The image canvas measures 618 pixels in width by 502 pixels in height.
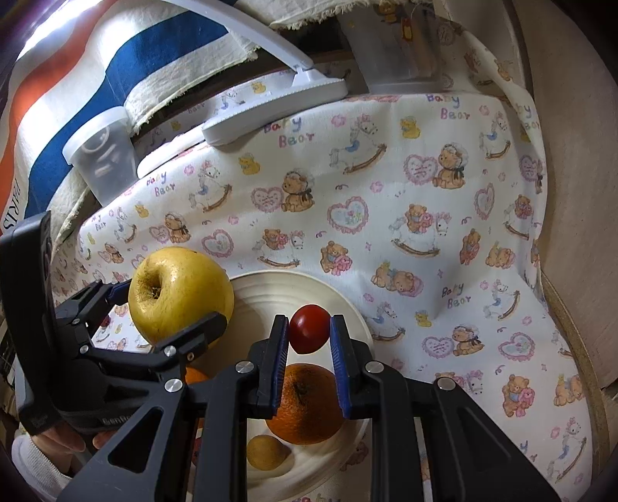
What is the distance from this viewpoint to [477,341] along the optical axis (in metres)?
0.15

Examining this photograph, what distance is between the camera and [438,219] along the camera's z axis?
0.565 ft

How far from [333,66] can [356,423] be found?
33.0 centimetres

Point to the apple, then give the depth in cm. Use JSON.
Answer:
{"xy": [179, 278], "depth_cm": 13.6}

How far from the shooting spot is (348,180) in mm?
184

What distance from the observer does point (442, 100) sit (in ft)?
0.44

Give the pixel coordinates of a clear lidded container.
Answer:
(102, 154)

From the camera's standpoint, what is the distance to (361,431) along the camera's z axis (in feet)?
0.31

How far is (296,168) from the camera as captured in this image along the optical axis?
0.586 ft

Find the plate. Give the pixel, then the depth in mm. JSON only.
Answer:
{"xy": [270, 293], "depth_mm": 212}

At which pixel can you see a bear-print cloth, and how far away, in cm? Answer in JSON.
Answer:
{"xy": [425, 192], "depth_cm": 17.0}

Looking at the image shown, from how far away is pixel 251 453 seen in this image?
0.325 feet

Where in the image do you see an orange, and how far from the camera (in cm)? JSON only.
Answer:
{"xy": [309, 405], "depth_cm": 10.1}

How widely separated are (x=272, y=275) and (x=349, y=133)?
137 millimetres

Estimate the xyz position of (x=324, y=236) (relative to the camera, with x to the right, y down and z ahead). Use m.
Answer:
(0.014, -0.022, 0.216)

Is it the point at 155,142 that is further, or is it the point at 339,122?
the point at 155,142

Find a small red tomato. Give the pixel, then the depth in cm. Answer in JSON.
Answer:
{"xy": [309, 336], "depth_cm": 12.0}

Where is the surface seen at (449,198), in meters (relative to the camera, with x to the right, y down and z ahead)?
(0.115, -0.051, 0.164)

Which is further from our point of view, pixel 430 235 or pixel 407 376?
pixel 430 235

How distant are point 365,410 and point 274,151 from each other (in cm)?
17.6

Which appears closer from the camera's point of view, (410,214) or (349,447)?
(349,447)

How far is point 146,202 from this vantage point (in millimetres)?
196

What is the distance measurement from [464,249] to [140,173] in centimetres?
35.3
